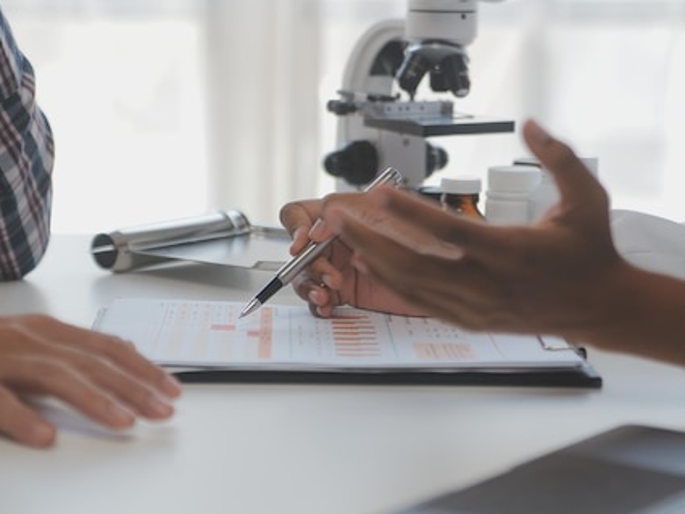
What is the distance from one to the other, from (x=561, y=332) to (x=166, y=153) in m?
1.95

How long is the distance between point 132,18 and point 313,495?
6.62 ft

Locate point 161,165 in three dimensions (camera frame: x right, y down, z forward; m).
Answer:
(-0.37, -0.19, 2.72)

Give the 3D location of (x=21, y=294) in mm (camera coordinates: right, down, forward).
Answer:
(-322, 37, 1333)

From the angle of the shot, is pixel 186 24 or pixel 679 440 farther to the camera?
pixel 186 24

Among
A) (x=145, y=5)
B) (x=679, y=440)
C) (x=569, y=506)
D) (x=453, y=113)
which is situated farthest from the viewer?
(x=145, y=5)

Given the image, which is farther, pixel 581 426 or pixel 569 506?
pixel 581 426

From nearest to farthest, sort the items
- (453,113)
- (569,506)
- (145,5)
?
(569,506) → (453,113) → (145,5)

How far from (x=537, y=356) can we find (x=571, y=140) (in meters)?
1.89

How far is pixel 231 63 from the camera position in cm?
265

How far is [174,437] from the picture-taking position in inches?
34.2

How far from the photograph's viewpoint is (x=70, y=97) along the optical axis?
2669 mm

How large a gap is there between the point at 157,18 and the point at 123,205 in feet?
1.27

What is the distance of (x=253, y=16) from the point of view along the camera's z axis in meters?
2.63

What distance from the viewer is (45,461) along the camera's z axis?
0.81 meters

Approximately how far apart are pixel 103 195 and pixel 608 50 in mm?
1096

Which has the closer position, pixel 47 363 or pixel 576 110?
pixel 47 363

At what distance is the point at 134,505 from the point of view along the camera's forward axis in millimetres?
747

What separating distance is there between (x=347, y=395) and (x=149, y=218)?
1.81m

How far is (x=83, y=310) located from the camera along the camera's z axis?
1.26 m

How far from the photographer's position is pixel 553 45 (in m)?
2.79

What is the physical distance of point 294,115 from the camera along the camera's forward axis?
8.74 feet

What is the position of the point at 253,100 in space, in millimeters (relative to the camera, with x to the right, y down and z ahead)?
(-177, -312, 2666)
